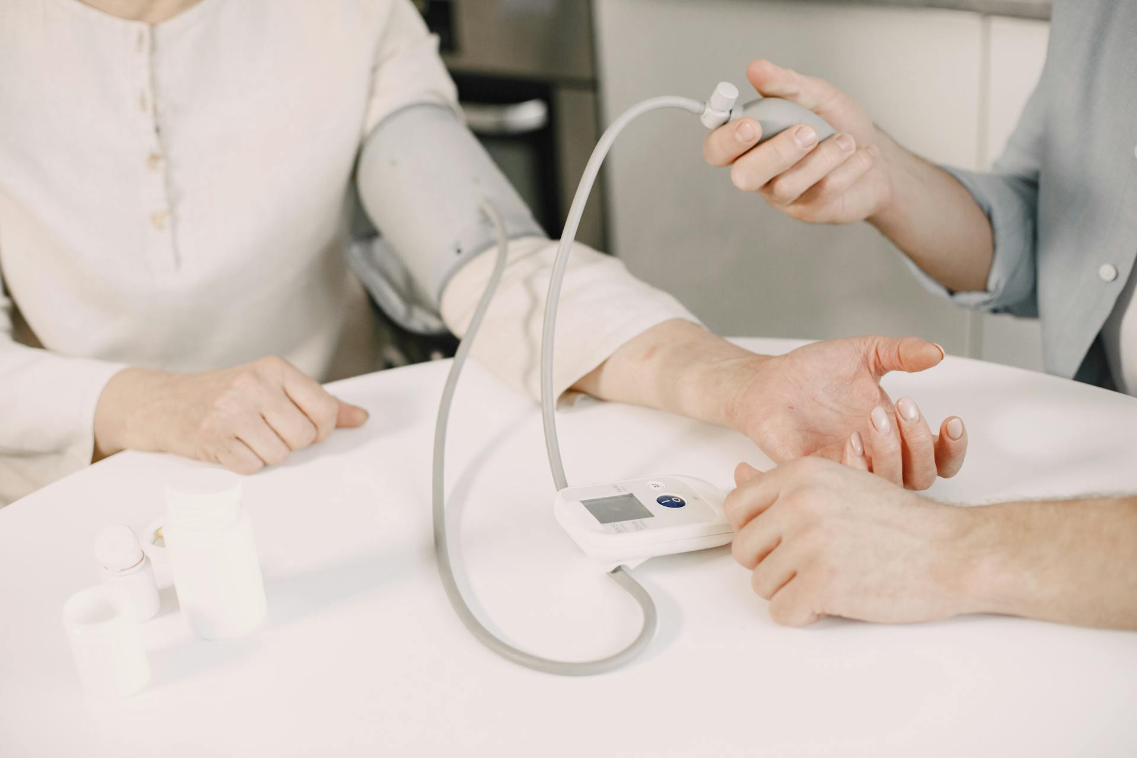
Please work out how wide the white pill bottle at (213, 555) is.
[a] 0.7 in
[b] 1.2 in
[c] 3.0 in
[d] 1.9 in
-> d
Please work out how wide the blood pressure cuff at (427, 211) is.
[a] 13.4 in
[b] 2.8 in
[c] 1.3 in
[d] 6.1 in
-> d
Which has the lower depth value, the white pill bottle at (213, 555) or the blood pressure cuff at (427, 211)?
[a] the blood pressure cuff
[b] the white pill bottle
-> b
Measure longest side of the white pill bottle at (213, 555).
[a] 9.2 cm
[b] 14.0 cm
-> a
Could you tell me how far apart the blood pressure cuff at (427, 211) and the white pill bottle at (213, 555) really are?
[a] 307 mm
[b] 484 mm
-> b
